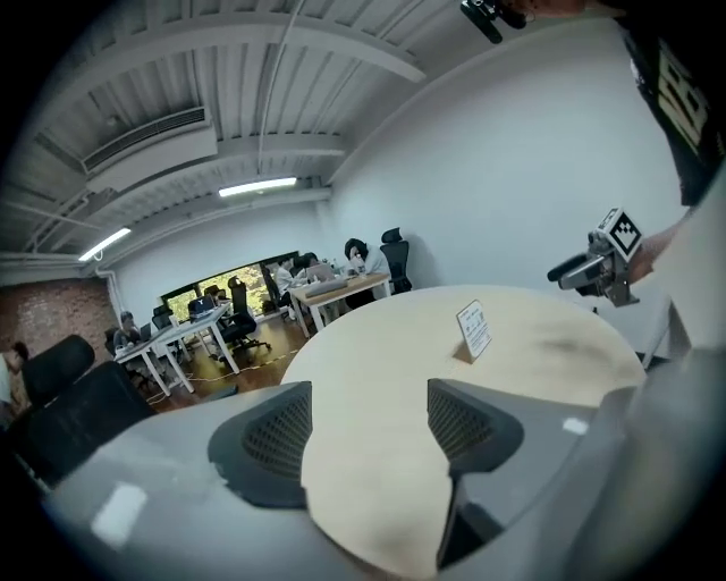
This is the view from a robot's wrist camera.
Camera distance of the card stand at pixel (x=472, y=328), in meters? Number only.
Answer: 0.338
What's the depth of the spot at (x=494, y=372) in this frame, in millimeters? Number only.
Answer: 285
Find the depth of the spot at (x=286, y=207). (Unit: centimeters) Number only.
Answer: 340.5
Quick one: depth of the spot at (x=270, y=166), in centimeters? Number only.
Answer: 234.0
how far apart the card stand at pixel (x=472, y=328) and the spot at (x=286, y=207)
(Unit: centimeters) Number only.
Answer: 424.9
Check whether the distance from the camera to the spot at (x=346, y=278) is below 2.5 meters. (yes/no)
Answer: yes
